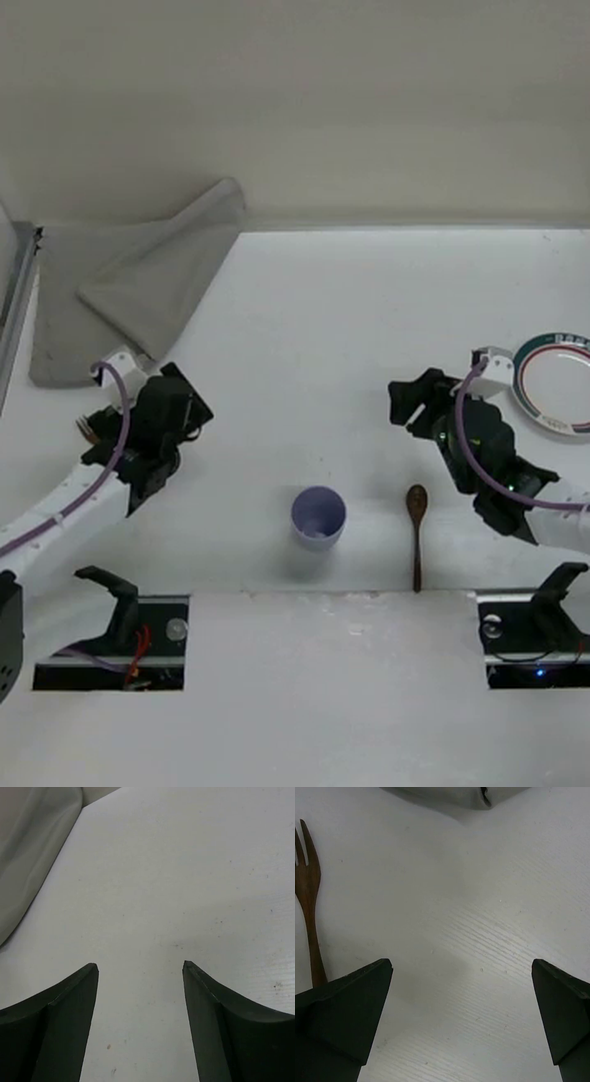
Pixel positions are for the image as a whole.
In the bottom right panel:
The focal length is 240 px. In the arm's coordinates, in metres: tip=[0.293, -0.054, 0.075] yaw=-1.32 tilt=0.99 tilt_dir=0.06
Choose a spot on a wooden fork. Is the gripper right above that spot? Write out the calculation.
Wooden fork: pixel (305, 897)
Spot straight below the gripper: (447, 961)
Error right in the image ~ -0.112 m
Error up in the image ~ 0.051 m
Image right, in the arm's axes = (cos(yaw), sin(yaw)) = (cos(-1.32), sin(-1.32)) = (0.248, -0.969)
Image up, in the arm's axes = (-sin(yaw), cos(yaw)) = (0.969, 0.248)
Move = error right * image right + error up * image up = -0.112 * (0.248, -0.969) + 0.051 * (0.969, 0.248) = (0.022, 0.121) m
Goal = tip + move = (0.293, -0.054) + (0.022, 0.121) = (0.315, 0.067) m
Length of the move = sqrt(0.022**2 + 0.121**2) = 0.123 m
Lined up (within 0.02 m)? 0.123 >= 0.02, so no
